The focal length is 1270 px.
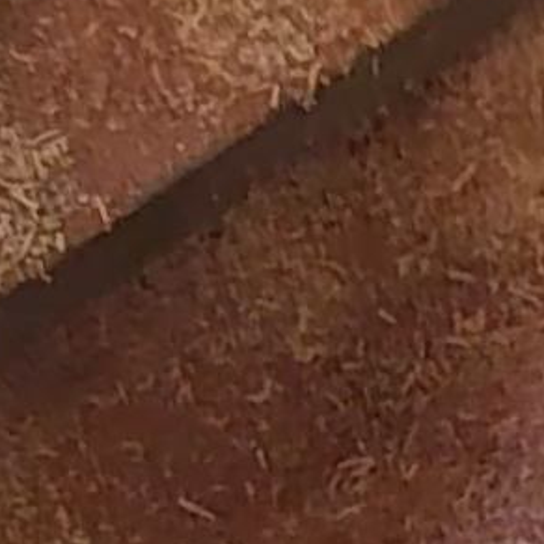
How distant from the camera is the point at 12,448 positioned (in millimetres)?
773

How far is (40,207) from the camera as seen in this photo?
1.807 feet

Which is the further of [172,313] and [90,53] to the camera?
[172,313]

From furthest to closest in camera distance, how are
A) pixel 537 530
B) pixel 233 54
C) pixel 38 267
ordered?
1. pixel 537 530
2. pixel 233 54
3. pixel 38 267

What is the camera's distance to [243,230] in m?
0.812

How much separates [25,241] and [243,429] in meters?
0.265

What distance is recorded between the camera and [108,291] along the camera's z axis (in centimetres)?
80.4

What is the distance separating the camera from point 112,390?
0.786 meters

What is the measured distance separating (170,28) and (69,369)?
27.0 cm

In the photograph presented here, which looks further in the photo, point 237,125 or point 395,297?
point 395,297

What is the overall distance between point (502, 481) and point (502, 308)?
0.098m

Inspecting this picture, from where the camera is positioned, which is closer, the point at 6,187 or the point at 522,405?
the point at 6,187

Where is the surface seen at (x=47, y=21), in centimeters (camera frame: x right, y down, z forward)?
(-10.6, -11.8, 59.5)

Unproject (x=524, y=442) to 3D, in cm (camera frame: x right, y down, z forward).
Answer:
(14.2, 9.6, 72.1)

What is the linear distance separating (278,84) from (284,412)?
0.798 feet

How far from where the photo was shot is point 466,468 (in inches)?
28.56

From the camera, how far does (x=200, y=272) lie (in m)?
0.804

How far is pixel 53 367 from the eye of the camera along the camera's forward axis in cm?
79.1

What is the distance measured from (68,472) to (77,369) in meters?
0.066

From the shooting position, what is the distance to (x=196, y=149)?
58.0cm

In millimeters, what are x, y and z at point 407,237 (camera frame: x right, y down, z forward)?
(81, -21, 767)

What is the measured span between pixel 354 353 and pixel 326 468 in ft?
0.232

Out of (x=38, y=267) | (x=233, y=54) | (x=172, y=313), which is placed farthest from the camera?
(x=172, y=313)
